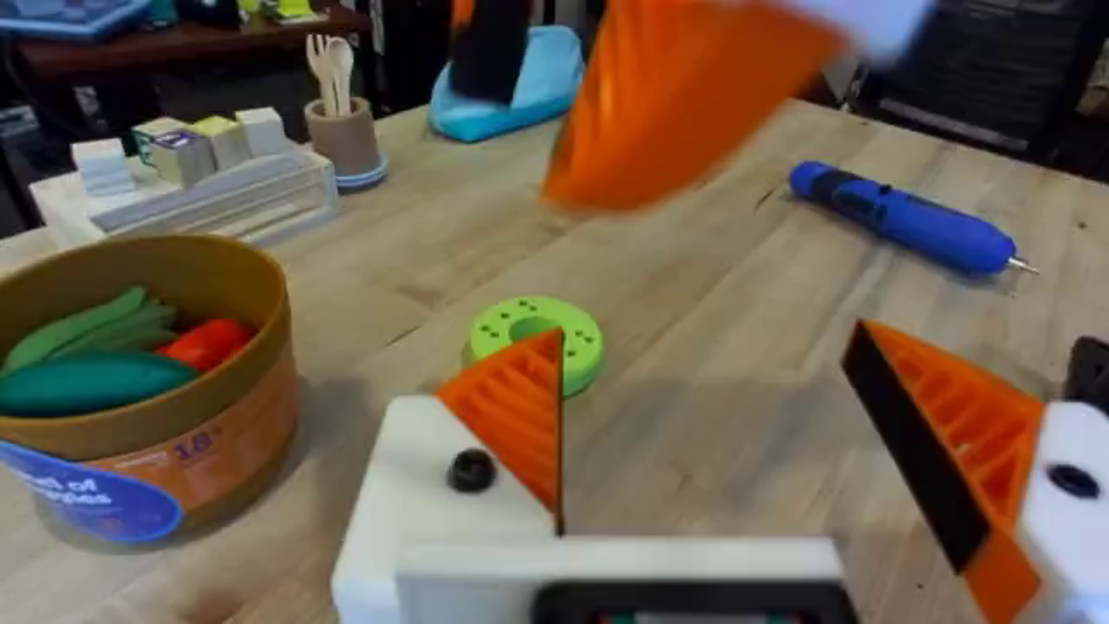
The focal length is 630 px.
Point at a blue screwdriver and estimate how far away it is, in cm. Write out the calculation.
Position in the image: (901, 219)
Edge pixels: (901, 245), (920, 198)
Span in the image = sqrt((920 - 901)^2 + (245 - 198)^2) = 51 px
Real span: about 4.4 cm
Distance = focal length * real span / span in the image = 630 * 4.4 / 51 = 54.4 cm
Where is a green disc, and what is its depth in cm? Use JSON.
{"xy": [581, 344], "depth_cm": 41.2}
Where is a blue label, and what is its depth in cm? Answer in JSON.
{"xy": [87, 494], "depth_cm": 26.3}
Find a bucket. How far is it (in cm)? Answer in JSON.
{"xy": [207, 408], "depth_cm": 26.3}
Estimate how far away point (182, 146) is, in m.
0.464
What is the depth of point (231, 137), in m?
0.497
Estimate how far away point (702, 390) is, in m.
0.413
